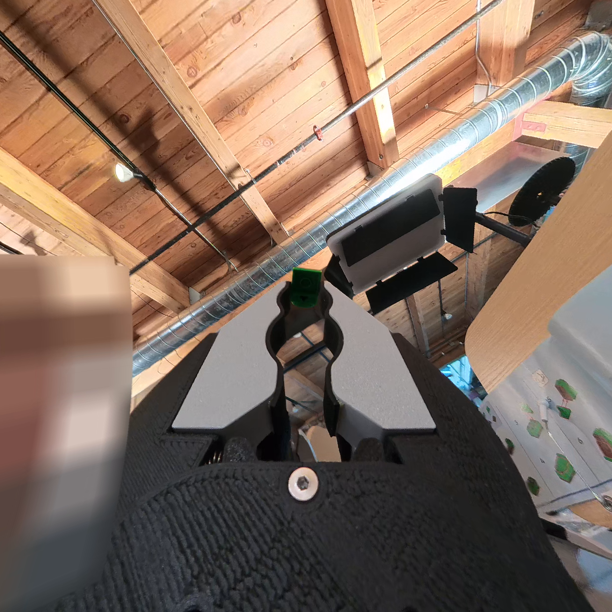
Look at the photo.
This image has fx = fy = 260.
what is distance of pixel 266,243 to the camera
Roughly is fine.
Roughly 9 feet.
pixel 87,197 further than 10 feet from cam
No.
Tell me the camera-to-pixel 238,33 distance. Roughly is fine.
Looks like 6 feet.
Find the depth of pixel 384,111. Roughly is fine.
Its depth is about 7 feet.
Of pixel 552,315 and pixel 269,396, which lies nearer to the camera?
That's pixel 269,396.
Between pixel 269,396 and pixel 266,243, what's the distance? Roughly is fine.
They're about 10 feet apart.
